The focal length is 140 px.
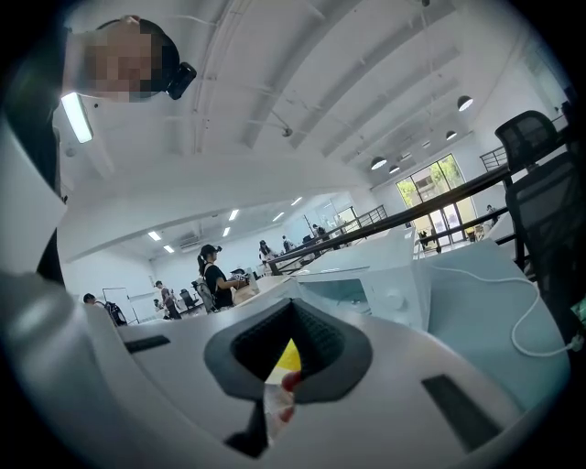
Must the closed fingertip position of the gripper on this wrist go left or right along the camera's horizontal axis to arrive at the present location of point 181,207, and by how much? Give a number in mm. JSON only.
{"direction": "left", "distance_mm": 1837}

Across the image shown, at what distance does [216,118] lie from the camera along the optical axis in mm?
1921

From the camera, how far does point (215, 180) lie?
2350 mm

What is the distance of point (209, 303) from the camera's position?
1.32m

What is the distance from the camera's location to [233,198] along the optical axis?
2.46 meters

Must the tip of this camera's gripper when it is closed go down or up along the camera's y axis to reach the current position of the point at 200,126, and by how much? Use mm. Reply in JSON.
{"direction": "up", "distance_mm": 1763}

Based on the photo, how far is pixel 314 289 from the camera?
591mm

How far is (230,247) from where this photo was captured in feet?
17.21

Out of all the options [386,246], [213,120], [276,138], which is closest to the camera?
[386,246]

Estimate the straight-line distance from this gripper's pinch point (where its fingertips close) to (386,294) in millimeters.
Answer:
270

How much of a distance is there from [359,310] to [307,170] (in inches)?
157.26

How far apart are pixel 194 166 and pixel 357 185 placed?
549.5 centimetres

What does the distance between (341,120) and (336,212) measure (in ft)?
10.20

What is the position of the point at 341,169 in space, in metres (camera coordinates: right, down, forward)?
(1.863, -2.410, 4.929)

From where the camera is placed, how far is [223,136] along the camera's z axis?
2.38m

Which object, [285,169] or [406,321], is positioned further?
[285,169]

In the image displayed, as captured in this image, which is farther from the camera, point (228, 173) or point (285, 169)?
point (285, 169)

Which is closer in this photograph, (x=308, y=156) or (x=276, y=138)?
(x=276, y=138)

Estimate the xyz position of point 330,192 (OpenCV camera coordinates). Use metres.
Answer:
(1.227, -1.304, 4.496)

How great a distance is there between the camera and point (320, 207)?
529.5 cm

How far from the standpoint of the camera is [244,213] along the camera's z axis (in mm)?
5253

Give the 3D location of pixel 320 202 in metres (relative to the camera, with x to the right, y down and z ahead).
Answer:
(1.028, -1.116, 5.283)

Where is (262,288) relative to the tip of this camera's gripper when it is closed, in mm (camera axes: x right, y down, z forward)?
(-398, 681, 1599)

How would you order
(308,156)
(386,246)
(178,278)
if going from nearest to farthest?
(386,246)
(308,156)
(178,278)

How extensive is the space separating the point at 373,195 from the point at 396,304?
6.64 m

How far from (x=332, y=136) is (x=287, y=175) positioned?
2139 mm

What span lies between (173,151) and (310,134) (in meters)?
3.35
